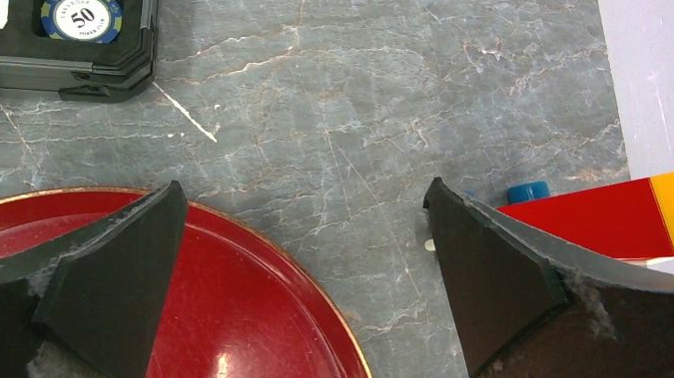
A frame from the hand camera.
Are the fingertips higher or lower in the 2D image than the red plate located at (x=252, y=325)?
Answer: higher
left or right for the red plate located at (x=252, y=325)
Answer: left
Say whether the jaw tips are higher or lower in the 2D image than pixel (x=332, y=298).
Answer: higher
